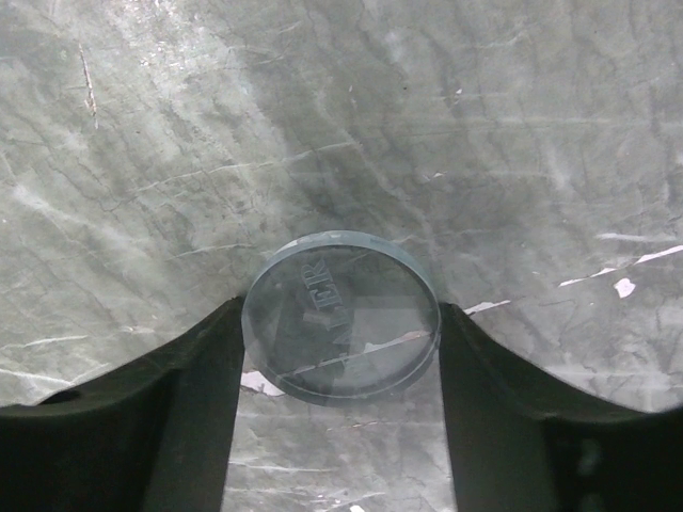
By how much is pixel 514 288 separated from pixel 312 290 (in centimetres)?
6.5

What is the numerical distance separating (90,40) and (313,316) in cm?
9.7

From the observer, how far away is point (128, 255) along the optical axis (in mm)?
146

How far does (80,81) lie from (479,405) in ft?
0.416

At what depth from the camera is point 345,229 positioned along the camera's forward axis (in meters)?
0.140

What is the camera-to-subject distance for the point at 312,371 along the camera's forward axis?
0.522 feet

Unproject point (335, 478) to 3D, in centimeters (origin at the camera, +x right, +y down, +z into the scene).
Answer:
(-0.2, 9.2, 19.2)

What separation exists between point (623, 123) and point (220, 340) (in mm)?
122

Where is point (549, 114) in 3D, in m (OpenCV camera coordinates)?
(0.056, -0.038, 0.122)

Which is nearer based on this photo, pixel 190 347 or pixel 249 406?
pixel 190 347

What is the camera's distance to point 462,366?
0.108 metres

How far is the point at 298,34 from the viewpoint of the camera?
0.116m

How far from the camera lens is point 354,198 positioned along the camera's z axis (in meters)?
0.135

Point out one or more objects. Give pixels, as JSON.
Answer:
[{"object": "clear round dealer button", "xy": [343, 316]}]

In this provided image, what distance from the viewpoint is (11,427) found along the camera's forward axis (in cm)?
4.9

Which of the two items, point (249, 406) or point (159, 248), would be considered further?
point (249, 406)

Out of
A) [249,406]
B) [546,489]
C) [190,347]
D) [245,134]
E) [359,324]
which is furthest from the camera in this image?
[249,406]

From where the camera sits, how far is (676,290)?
146 mm
